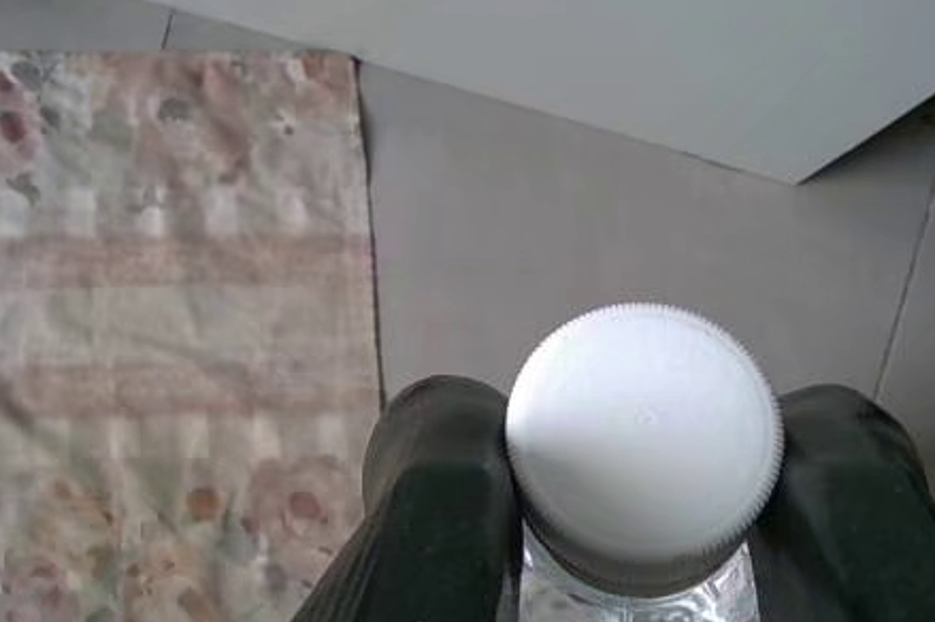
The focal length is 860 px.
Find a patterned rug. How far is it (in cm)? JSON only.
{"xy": [133, 352], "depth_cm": 63.4}
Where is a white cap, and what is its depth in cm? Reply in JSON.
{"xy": [644, 433], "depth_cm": 8.0}
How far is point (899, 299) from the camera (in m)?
0.65
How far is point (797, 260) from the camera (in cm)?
64.1
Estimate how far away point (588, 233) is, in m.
0.64
